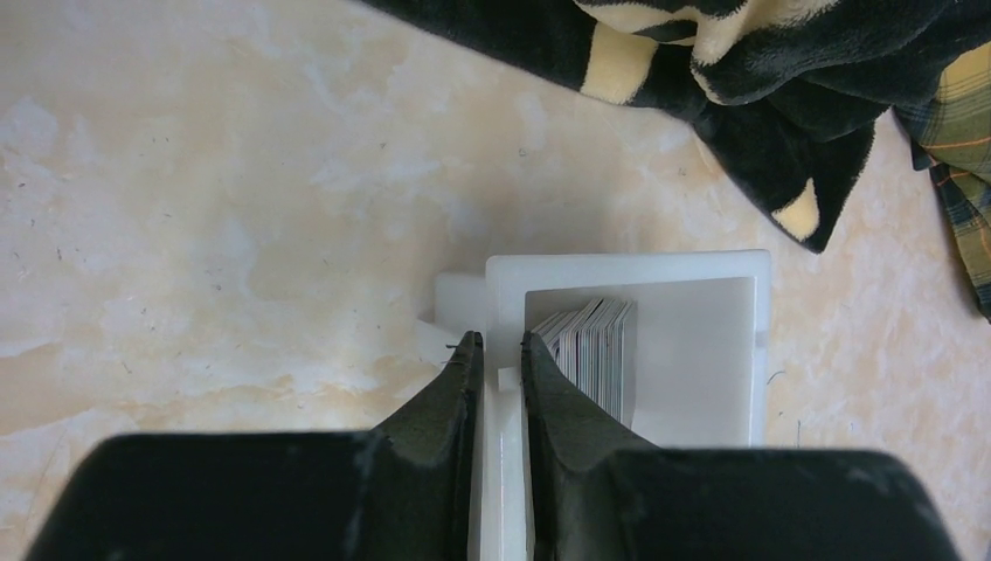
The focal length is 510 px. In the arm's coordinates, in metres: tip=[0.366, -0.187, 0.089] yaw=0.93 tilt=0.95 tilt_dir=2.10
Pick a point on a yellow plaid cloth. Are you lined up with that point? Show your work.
Yellow plaid cloth: at (948, 125)
Going straight down, the gripper lands at: (424, 323)
Error right in the image ≈ 0.375 m
Error up in the image ≈ 0.124 m
Image right, in the arm's axes = (cos(yaw), sin(yaw)) = (cos(0.93), sin(0.93)) = (0.598, 0.802)
Image up, in the arm's axes = (-sin(yaw), cos(yaw)) = (-0.802, 0.598)
Move = error right × image right + error up × image up = 0.375 × (0.598, 0.802) + 0.124 × (-0.802, 0.598) = (0.125, 0.375) m
New position = tip + move = (0.366, -0.187) + (0.125, 0.375) = (0.491, 0.188) m
Length of the move = √(0.125² + 0.375²) = 0.395 m
Lined up (within 0.02 m)? 0.395 ≥ 0.02, so no
